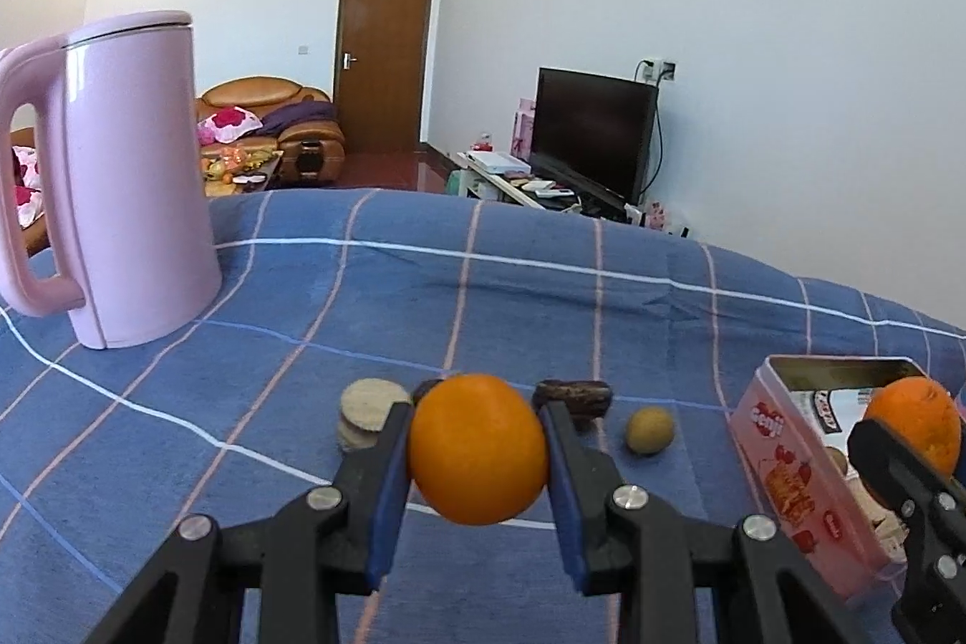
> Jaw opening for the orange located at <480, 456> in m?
0.033 m
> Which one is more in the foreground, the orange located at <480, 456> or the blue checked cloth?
The orange
